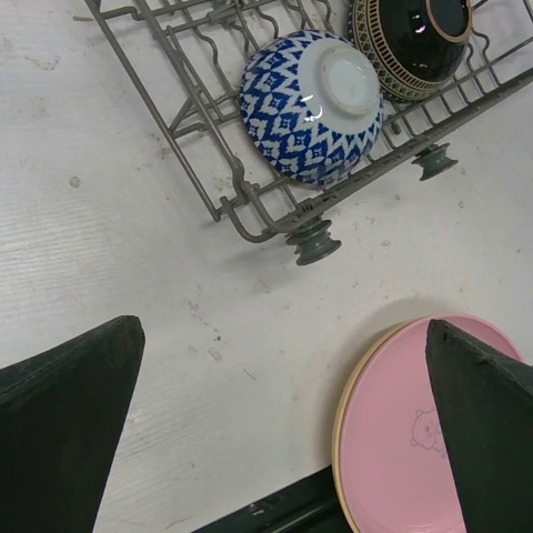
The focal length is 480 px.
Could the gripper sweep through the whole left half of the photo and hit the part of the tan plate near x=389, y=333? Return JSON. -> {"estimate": "no"}
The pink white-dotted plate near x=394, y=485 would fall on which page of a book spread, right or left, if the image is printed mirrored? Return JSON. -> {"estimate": "left"}
